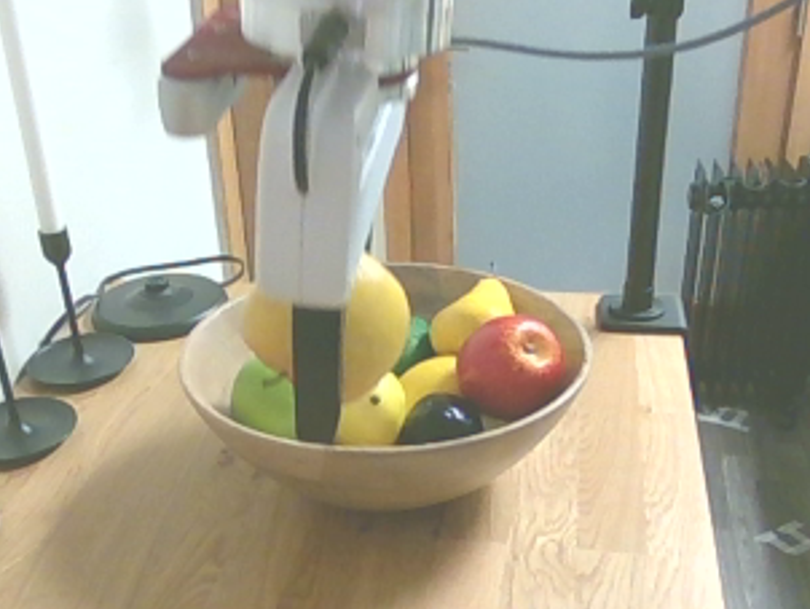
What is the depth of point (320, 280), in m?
0.394
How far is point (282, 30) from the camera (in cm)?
40.9
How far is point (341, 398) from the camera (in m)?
0.490
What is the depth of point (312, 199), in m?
0.380
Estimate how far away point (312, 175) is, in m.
0.377
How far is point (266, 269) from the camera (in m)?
0.396
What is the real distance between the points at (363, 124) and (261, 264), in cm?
6.3
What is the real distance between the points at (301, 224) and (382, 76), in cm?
8.3
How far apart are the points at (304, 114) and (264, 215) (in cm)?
4.3
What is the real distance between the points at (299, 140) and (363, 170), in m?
0.052
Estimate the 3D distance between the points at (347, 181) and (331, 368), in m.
0.121
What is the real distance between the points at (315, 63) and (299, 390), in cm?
17.1
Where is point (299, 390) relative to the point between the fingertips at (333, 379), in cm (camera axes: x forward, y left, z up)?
-4.6, 1.6, -0.5
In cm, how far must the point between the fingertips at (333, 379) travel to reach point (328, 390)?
5.0
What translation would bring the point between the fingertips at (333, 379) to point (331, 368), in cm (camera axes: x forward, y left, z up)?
-5.9, 0.1, 0.5
